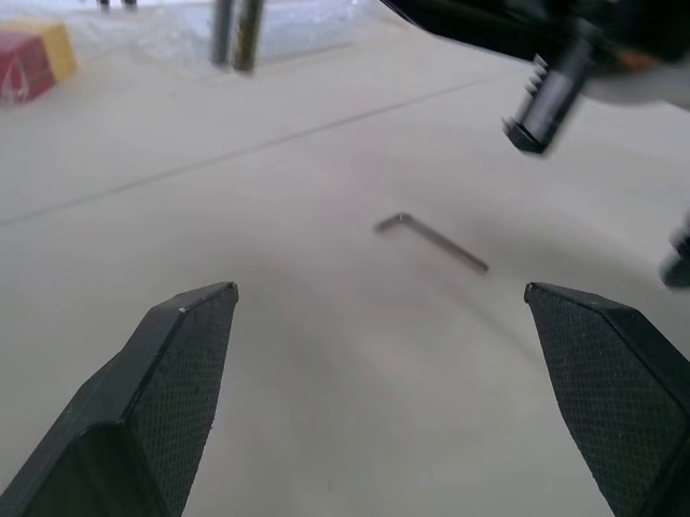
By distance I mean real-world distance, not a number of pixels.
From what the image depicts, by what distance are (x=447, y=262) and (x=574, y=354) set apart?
0.583 ft

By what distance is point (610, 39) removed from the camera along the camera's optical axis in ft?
0.352

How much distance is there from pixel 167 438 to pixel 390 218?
0.233 metres

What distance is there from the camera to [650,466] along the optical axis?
0.062 m

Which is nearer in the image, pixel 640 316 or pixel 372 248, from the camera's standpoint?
pixel 640 316

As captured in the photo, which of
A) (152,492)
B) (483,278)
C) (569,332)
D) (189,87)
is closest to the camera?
(152,492)

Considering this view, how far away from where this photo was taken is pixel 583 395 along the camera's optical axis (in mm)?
79

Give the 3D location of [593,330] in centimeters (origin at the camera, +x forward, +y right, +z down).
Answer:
(7.7, 4.5, 1.3)

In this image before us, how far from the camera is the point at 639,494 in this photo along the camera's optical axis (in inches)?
2.50

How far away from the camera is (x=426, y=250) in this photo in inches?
10.40

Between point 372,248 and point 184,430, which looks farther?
point 372,248

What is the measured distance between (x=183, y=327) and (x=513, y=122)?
0.350 feet

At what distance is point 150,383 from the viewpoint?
0.200 ft

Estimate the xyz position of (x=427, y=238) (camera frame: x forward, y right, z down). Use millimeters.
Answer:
(273, 53, -14)

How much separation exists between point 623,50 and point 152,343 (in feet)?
0.426

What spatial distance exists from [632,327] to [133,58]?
51.4 centimetres

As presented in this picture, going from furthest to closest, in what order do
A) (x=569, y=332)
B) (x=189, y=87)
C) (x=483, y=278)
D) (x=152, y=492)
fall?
(x=189, y=87)
(x=483, y=278)
(x=569, y=332)
(x=152, y=492)

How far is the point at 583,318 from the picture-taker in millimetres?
80

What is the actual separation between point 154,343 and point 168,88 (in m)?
0.406

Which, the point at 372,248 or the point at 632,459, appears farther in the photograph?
the point at 372,248

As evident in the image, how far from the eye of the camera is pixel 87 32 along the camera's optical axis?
1.552ft

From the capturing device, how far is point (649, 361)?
0.212 feet

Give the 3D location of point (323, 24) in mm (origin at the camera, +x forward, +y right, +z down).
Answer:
(525, -27, -295)
